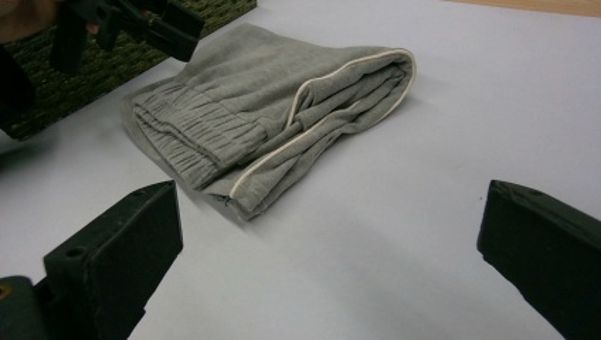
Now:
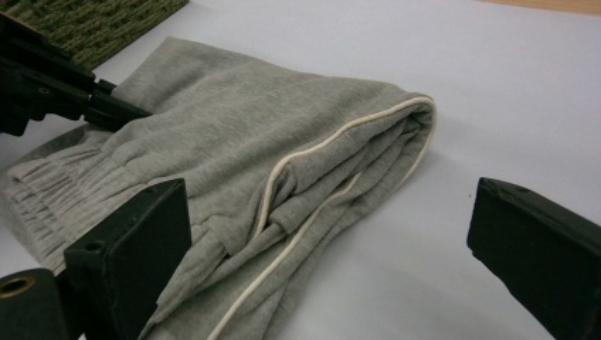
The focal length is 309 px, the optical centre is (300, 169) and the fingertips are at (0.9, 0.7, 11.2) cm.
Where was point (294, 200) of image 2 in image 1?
[311, 108]
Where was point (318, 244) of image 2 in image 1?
[324, 136]
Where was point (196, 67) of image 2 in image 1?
[258, 44]
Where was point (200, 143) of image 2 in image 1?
[255, 81]
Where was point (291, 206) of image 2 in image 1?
[308, 110]
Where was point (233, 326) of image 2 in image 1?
[263, 170]
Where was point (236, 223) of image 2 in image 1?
[275, 121]
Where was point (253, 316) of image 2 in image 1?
[275, 168]
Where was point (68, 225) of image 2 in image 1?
[171, 121]
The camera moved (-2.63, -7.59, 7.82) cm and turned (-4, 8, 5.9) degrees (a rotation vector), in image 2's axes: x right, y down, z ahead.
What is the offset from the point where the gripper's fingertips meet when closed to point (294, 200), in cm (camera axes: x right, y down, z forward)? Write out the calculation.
In image 1: (311, 108)
Lens distortion: small
Corrected for the turn = (311, 108) rotated by (4, -8, -5.9) degrees = (260, 86)
Shift in y = 86 − 200 = -114 px
Pixels from centre = 86 − 169 = -83 px
Depth = (focal length × move down − pixels from centre × move ahead) / shift = (309 × (-7.59) − (-83) × 7.82) / (-114) = (-2345.31 − (-649.06)) / (-114) = -1696.25 / (-114) = 14.9 cm
Right of the camera = (x − centre x) × depth / focal length = (294 − 300) × 14.9 / 309 = -0.3 cm
Down from the camera = (y − centre y) × depth / focal length = (200 − 169) × 14.9 / 309 = 1.5 cm
Offset = (right, down, depth) − fingertips = (-0.3, 1.5, 14.9) − (0.9, 0.7, 11.2) = (-1.2, 0.8, 3.7) cm
Would closing now pinch that exact spot? no
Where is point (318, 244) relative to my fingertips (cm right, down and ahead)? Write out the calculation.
In image 1: (324, 136)
Lens distortion: small
Corrected for the turn = (324, 136) rotated by (4, -8, -5.9) degrees = (276, 114)
Shift in y = 114 − 244 = -130 px
Pixels from centre = 114 − 169 = -55 px
Depth = (focal length × move down − pixels from centre × move ahead) / shift = (309 × (-7.59) − (-55) × 7.82) / (-130) = (-2345.31 − (-430.1)) / (-130) = -1915.21 / (-130) = 14.7 cm
Right of the camera = (x − centre x) × depth / focal length = (318 − 300) × 14.7 / 309 = 0.9 cm
Down from the camera = (y − centre y) × depth / focal length = (244 − 169) × 14.7 / 309 = 3.6 cm
Offset = (right, down, depth) − fingertips = (0.9, 3.6, 14.7) − (0.9, 0.7, 11.2) = (0.0, 2.9, 3.5) cm
Would closing now pinch that exact spot? no
